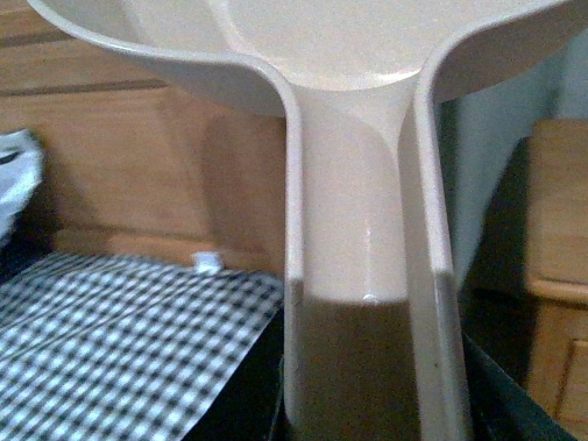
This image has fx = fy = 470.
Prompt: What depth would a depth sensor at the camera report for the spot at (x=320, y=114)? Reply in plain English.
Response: In camera coordinates, the spot at (x=320, y=114) has a depth of 4.5 inches.

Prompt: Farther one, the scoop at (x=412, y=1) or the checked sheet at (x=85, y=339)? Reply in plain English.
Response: Measured from the camera, the farther of the scoop at (x=412, y=1) and the checked sheet at (x=85, y=339) is the checked sheet.

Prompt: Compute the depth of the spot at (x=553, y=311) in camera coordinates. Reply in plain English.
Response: The z-distance from the camera to the spot at (x=553, y=311) is 18.5 inches.

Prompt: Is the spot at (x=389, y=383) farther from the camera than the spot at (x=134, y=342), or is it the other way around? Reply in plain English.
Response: Looking at the spot at (x=389, y=383) and the spot at (x=134, y=342), the one further back is the spot at (x=134, y=342).

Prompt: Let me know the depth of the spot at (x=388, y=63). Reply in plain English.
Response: The spot at (x=388, y=63) sits 6.7 inches from the camera.

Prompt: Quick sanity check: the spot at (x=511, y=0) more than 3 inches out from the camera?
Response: Yes

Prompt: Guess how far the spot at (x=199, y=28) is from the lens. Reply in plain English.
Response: The range from the camera to the spot at (x=199, y=28) is 7.6 inches.

